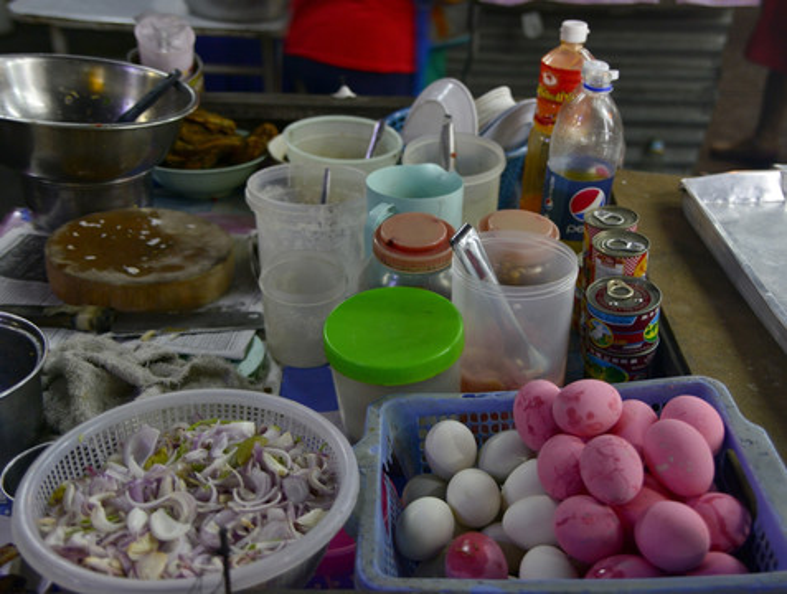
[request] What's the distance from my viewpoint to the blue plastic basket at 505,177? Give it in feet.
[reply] Approximately 5.2 feet
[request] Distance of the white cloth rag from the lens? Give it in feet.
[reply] Approximately 4.1 feet
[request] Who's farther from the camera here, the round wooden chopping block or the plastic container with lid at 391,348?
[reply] The round wooden chopping block
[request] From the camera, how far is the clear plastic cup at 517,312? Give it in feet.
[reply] Approximately 3.9 feet
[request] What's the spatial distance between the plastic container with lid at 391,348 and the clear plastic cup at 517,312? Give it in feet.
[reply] Approximately 0.4 feet
